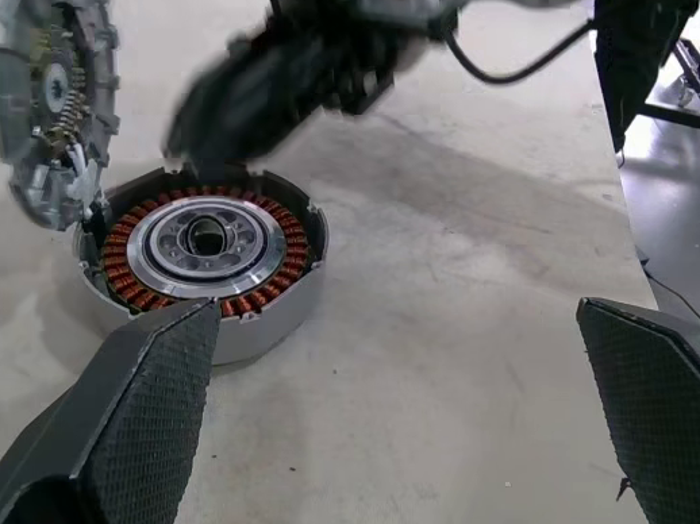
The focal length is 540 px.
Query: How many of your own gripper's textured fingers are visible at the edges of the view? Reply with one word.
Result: Two
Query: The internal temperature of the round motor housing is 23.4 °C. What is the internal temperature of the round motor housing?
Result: It is 23.4 °C.
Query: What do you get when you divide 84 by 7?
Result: You get 12.
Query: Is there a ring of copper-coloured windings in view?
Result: Yes, there is.
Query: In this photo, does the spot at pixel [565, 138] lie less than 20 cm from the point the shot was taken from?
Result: no
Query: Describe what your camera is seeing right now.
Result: Between my two dark gripper fingers is a pale, scuffed work surface holding an open round motor housing with a ring of copper coils, while a blurry black robotic hand reaches in from above.
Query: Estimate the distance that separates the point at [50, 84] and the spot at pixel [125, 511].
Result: 13.7 cm
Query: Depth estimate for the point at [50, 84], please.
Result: 15.5 cm
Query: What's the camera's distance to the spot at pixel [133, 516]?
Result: 6.6 cm
